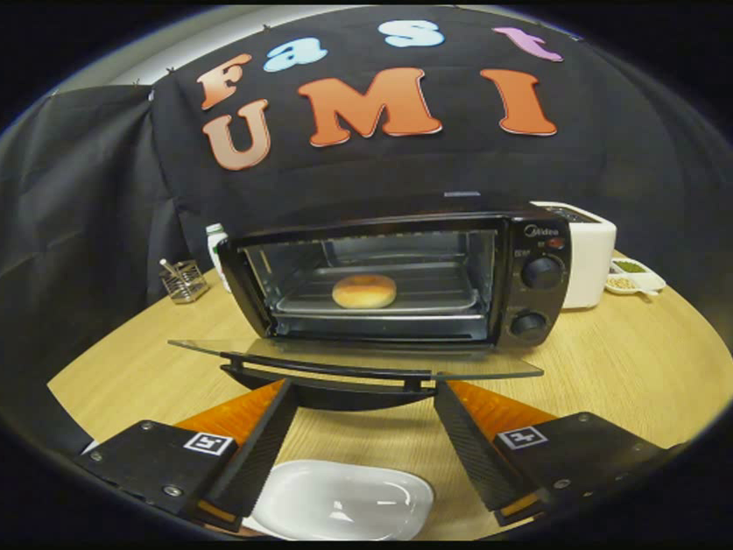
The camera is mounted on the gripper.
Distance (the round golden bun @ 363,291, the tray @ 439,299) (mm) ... 87
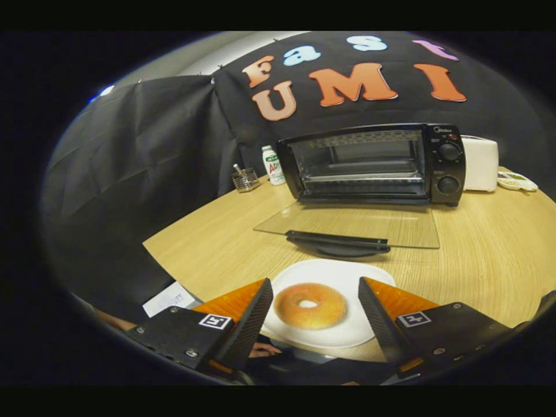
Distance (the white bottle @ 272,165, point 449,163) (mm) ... 607
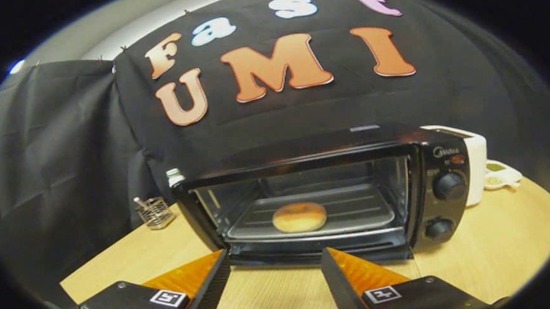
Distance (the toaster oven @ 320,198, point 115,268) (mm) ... 550
